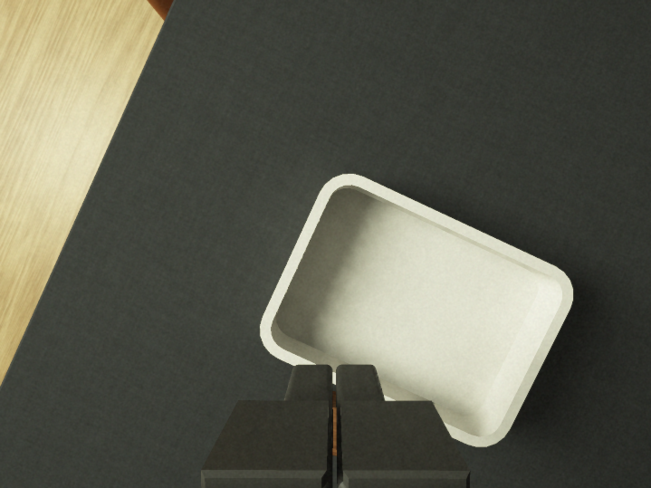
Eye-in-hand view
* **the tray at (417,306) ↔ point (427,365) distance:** 1.2 inches
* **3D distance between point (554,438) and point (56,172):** 45.5 inches
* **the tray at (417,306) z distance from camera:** 9.3 inches
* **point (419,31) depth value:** 9.1 inches
